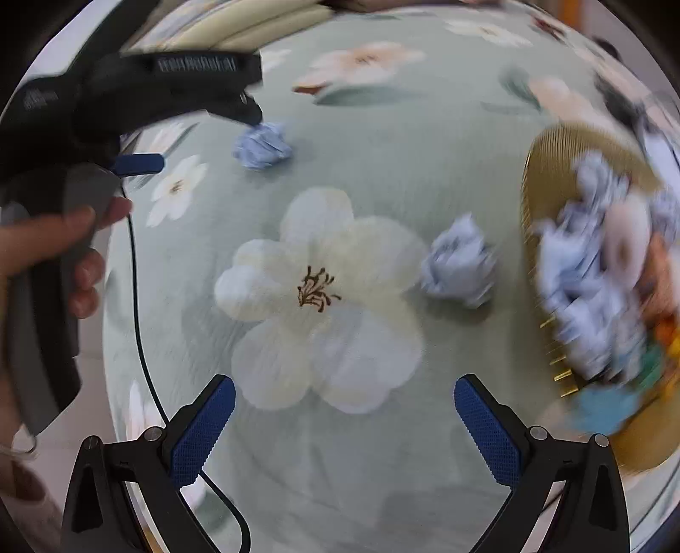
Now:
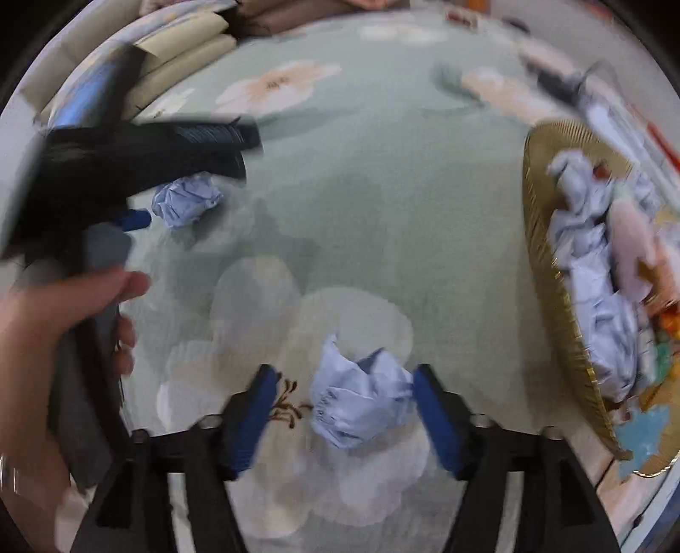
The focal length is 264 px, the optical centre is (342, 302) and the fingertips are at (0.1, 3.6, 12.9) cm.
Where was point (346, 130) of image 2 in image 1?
[413, 110]
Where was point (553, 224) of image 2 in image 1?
[562, 211]
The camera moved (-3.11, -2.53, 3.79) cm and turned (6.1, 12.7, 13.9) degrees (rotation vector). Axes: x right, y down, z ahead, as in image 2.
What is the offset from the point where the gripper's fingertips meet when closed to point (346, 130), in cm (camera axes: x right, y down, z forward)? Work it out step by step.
Same point in image 1: (413, 110)
Lens distortion: too large to triangulate
Depth ≈ 22.0 cm
Right of the camera ≈ 0.4 cm
Down from the camera ≈ -16.9 cm
From the fingertips = (right, down, depth) - fingertips = (0.4, -16.9, 22.0) - (0.1, 3.6, 12.9) = (0.3, -20.5, 9.1) cm
Between the fingers? no
